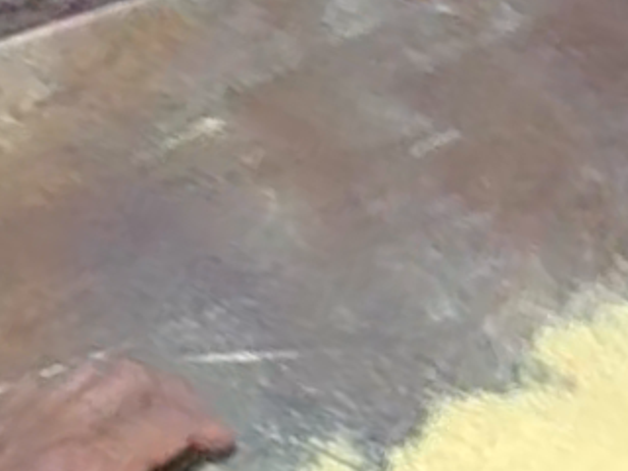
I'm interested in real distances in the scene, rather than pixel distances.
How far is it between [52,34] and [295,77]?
0.440 feet

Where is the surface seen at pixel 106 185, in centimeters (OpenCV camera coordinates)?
(-10.6, -2.6, 60.8)

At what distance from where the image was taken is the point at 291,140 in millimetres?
623

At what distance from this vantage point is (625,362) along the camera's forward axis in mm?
565

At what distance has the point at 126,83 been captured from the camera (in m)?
0.64

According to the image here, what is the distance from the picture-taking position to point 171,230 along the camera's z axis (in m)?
0.60

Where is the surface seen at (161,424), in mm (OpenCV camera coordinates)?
(-63, 79, 502)

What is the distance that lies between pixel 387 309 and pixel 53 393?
169mm

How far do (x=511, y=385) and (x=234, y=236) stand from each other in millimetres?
157

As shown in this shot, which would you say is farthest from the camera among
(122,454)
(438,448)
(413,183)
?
(413,183)

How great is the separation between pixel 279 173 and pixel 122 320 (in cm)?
11.1

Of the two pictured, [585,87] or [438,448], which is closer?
[438,448]

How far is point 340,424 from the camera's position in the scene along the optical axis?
56.1 centimetres

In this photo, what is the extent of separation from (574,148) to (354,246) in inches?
5.17

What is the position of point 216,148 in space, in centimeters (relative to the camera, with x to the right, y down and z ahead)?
(-5.1, -4.6, 61.9)

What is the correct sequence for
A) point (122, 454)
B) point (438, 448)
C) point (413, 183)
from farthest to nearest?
1. point (413, 183)
2. point (438, 448)
3. point (122, 454)

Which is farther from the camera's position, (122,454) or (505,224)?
(505,224)

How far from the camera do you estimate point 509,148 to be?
61.7cm

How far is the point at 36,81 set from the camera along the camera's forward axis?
0.64 m

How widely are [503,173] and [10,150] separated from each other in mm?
258

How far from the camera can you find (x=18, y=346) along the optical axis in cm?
57.2

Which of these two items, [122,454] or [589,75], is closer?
[122,454]

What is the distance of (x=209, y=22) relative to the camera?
0.66 meters
